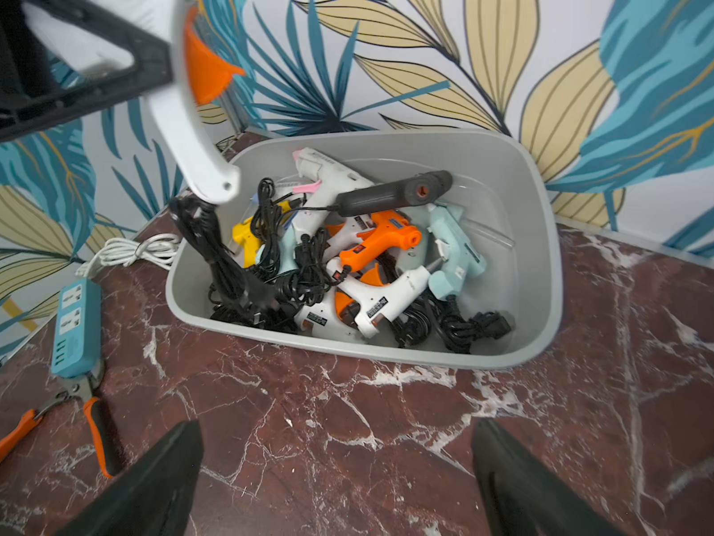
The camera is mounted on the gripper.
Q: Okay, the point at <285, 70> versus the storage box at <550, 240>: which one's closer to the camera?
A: The storage box at <550, 240>
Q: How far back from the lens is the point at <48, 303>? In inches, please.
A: Around 21.4 in
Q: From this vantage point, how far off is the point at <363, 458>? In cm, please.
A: Around 33.3 cm
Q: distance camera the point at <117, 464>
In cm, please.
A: Around 35.4 cm
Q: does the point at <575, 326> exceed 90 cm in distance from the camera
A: No
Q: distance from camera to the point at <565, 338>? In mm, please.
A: Around 371 mm
